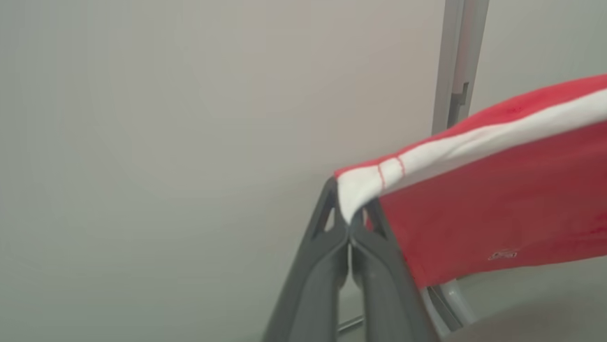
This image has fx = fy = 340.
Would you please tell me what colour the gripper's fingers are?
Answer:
Dark grey
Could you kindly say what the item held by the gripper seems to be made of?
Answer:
It seems to be made of soft woven or knitted cloth.
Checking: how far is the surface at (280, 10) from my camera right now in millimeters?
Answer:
around 306 millimeters
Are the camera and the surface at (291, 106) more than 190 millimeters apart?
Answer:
yes
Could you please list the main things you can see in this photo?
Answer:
A gripper, a piece of fabric pinched in its jaws, a plain pale surface and some metallic-looking strips are in view.
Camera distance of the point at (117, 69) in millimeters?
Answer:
around 304 millimeters
